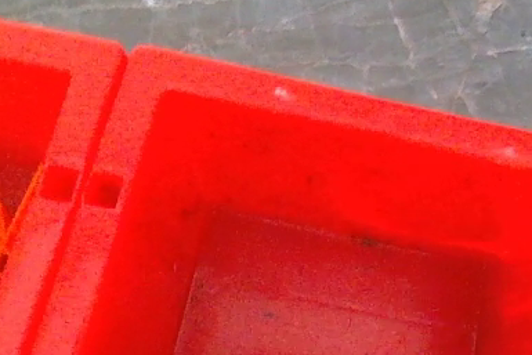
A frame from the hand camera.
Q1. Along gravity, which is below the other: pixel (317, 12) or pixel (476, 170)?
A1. Pixel (317, 12).

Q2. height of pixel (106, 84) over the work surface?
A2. 7.9 centimetres.

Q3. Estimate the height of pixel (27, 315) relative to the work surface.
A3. 8.0 centimetres.

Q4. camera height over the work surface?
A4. 18.5 centimetres.

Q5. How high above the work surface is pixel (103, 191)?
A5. 7.8 centimetres.

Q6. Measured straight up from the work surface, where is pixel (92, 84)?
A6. 7.9 centimetres.

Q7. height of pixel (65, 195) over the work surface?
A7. 7.9 centimetres.

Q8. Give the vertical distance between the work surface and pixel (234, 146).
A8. 6.1 centimetres.

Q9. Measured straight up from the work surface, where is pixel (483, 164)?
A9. 7.6 centimetres.

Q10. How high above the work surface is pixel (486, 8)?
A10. 0.0 centimetres.

